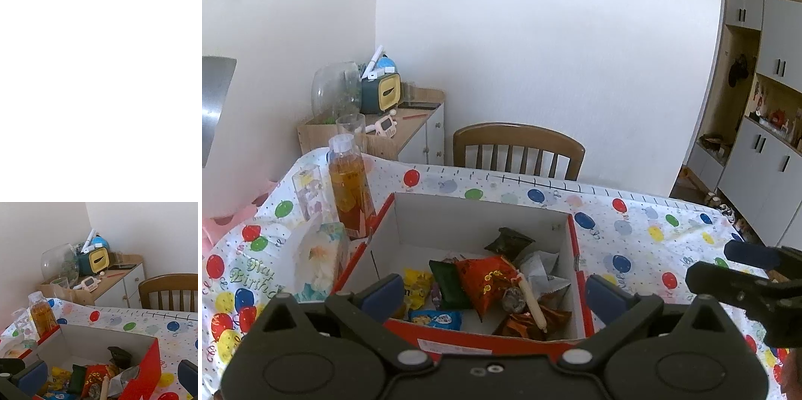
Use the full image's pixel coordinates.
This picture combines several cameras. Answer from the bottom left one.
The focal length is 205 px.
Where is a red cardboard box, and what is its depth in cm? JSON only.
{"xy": [142, 377], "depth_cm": 34.6}
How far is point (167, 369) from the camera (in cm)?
45.4
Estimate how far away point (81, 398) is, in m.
0.381
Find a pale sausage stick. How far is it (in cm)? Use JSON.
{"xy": [103, 394], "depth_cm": 34.3}
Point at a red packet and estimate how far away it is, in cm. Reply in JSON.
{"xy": [95, 377], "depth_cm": 39.4}
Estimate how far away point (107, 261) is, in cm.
122.2
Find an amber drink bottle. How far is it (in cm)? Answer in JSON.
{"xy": [42, 317], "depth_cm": 57.4}
